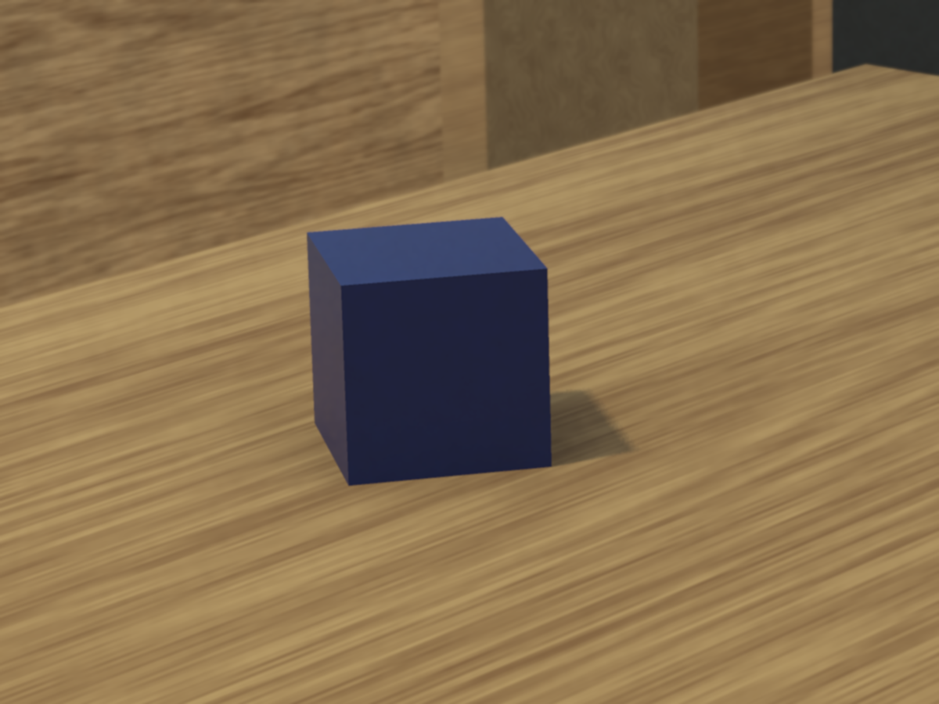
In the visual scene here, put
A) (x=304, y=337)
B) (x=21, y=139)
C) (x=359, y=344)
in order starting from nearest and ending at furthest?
(x=359, y=344), (x=304, y=337), (x=21, y=139)

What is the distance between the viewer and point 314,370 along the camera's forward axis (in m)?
0.662

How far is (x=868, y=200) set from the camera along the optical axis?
818mm

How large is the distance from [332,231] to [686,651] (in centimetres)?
14.0

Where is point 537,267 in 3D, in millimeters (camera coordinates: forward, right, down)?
(630, 12, -15)

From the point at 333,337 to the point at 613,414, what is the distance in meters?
0.064

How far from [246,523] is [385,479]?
1.24 inches

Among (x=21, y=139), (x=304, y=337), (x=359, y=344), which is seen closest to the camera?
(x=359, y=344)

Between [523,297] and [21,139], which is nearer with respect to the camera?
[523,297]

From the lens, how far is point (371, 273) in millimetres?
629

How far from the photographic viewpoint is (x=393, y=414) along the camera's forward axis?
63.1cm

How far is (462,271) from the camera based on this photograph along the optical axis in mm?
629

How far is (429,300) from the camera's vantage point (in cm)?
62.6

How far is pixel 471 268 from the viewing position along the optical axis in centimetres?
63.0

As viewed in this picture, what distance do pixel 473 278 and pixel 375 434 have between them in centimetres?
3.4

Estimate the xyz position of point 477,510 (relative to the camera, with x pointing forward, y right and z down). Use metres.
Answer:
(0.619, 0.001, 0.028)

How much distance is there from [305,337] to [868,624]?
19.5cm

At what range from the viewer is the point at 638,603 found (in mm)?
574

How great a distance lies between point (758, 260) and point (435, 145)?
1.178 metres

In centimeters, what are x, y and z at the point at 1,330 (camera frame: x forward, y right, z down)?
(73.4, -9.9, -0.5)

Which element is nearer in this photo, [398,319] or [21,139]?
[398,319]

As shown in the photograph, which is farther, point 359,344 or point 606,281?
point 606,281

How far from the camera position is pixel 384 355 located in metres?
0.628
